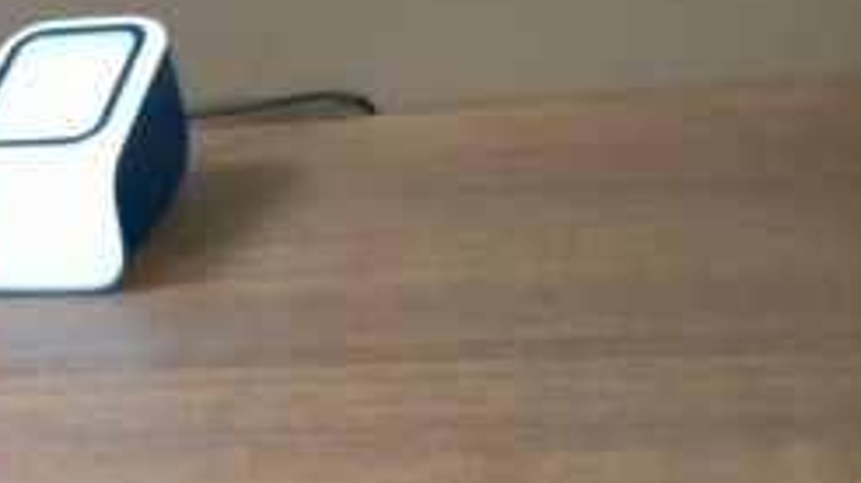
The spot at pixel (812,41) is 18 mm above the tabletop.
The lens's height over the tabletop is 251 mm.
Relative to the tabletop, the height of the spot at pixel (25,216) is 40 mm.
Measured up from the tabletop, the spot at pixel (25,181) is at 54 mm.
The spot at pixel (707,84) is 0 mm above the tabletop.
